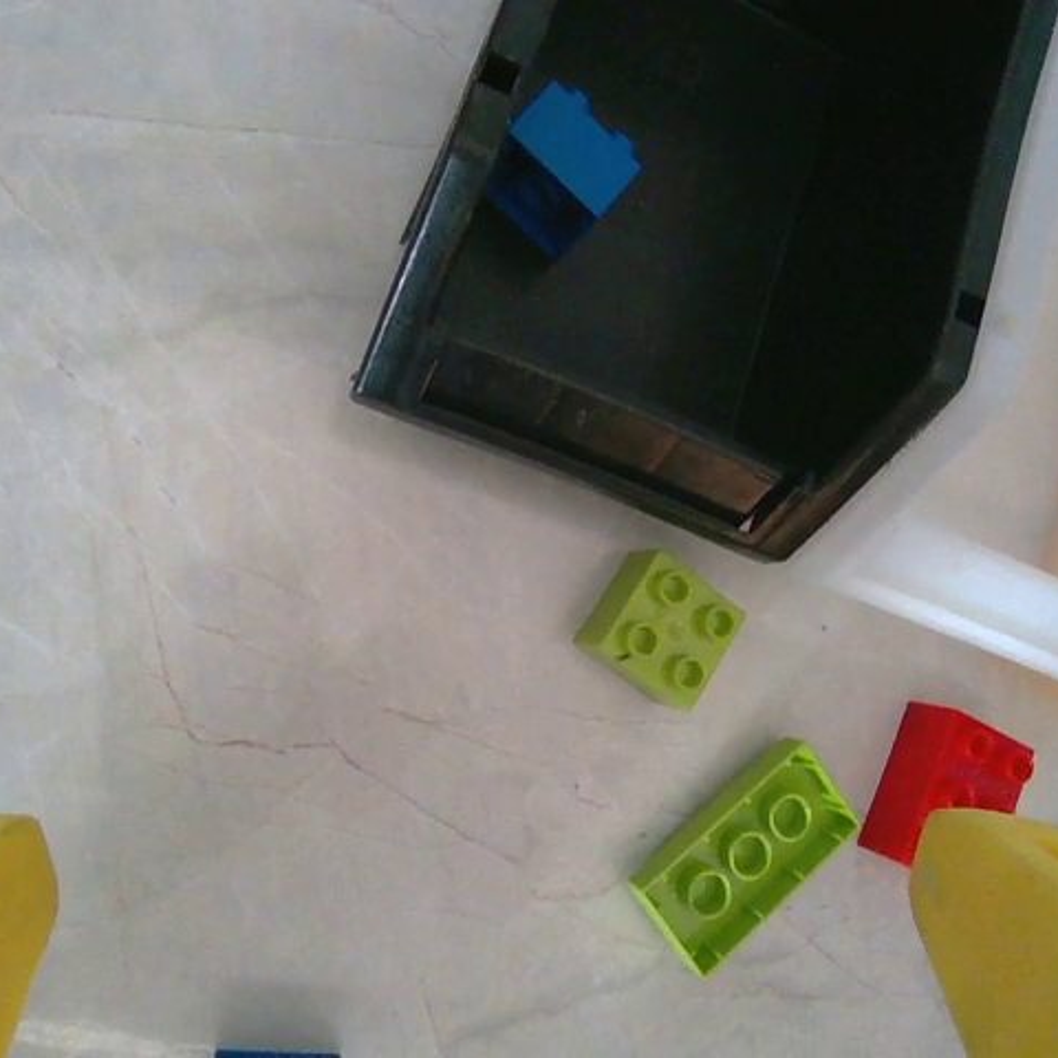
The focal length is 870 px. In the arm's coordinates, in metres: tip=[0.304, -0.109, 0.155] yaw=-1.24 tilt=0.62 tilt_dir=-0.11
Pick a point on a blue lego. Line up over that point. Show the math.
Blue lego: pixel (563, 170)
Where the gripper would land: (323, 719)
Offset right in the image ≈ 0.052 m
Offset up in the image ≈ 0.136 m
Image right, in the arm's axes = (cos(yaw), sin(yaw)) = (cos(-1.24), sin(-1.24)) = (0.325, -0.946)
Image up, in the arm's axes = (-sin(yaw), cos(yaw)) = (0.946, 0.325)
Move = offset right × image right + offset up × image up = 0.052 × (0.325, -0.946) + 0.136 × (0.946, 0.325) = (0.146, -0.005) m
Goal = tip + move = (0.304, -0.109) + (0.146, -0.005) = (0.450, -0.114) m
Distance to move = √(0.146² + (-0.005)²) = 0.146 m
Lined up already (within 0.02 m)? 0.146 ≥ 0.02, so no
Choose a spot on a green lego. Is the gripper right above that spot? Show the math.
Green lego: pixel (743, 854)
Where the gripper would land: (323, 719)
Offset right in the image ≈ 0.117 m
Offset up in the image ≈ -0.041 m
Image right, in the arm's axes = (cos(yaw), sin(yaw)) = (cos(-1.24), sin(-1.24)) = (0.325, -0.946)
Image up, in the arm's axes = (-sin(yaw), cos(yaw)) = (0.946, 0.325)
Move = offset right × image right + offset up × image up = 0.117 × (0.325, -0.946) + (-0.041) × (0.946, 0.325) = (-0.001, -0.124) m
Goal = tip + move = (0.304, -0.109) + (-0.001, -0.124) = (0.303, -0.233) m
Distance to move = √((-0.001)² + (-0.124)²) = 0.124 m
Lined up (within 0.02 m)? 0.124 ≥ 0.02, so no
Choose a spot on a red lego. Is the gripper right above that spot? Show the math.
Red lego: pixel (951, 761)
Where the gripper would land: (323, 719)
Offset right in the image ≈ 0.177 m
Offset up in the image ≈ -0.016 m
Image right, in the arm's axes = (cos(yaw), sin(yaw)) = (cos(-1.24), sin(-1.24)) = (0.325, -0.946)
Image up, in the arm's axes = (-sin(yaw), cos(yaw)) = (0.946, 0.325)
Move = offset right × image right + offset up × image up = 0.177 × (0.325, -0.946) + (-0.016) × (0.946, 0.325) = (0.042, -0.173) m
Goal = tip + move = (0.304, -0.109) + (0.042, -0.173) = (0.346, -0.282) m
Distance to move = √(0.042² + (-0.173)²) = 0.178 m
Lined up (within 0.02 m)? 0.178 ≥ 0.02, so no
